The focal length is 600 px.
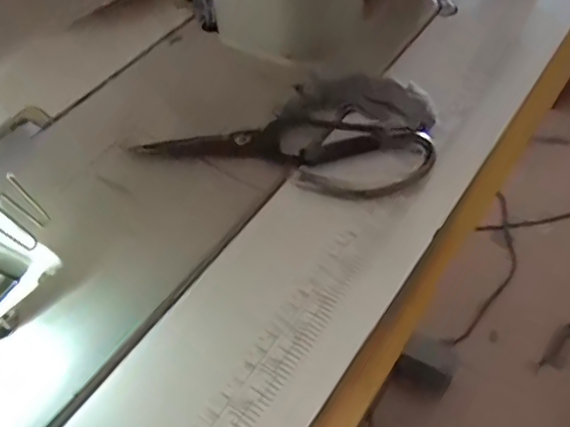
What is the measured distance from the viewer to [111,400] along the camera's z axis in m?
0.297

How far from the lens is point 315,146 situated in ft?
1.264

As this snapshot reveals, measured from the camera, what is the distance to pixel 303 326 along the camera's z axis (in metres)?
0.314

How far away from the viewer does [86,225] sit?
36.8 cm

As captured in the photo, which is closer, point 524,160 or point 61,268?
point 61,268

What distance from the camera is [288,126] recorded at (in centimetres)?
40.4

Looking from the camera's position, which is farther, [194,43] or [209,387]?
[194,43]

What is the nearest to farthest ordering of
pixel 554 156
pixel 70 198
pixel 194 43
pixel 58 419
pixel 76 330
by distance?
pixel 58 419 → pixel 76 330 → pixel 70 198 → pixel 194 43 → pixel 554 156

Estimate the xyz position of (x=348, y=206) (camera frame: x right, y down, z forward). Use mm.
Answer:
(38, -5, 361)

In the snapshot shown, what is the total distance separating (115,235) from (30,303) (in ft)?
0.201

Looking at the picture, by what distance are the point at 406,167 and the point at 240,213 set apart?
0.366 ft

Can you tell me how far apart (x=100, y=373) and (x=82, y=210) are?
4.45 inches

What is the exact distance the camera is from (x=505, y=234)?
123.5 centimetres

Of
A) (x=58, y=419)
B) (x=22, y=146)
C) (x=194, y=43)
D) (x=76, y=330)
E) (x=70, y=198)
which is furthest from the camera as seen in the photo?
(x=194, y=43)

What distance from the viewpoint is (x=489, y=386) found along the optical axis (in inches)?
38.58

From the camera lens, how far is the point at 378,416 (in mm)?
1024

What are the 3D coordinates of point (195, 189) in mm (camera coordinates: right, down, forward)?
(-57, -15, 380)

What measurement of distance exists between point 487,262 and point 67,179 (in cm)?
106.2

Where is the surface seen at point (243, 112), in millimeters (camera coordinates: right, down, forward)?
(-31, -75, 445)

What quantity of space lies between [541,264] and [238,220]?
1.076 meters

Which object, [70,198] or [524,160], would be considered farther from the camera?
[524,160]

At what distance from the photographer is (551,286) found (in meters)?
1.280

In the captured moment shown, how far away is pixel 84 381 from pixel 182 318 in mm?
59
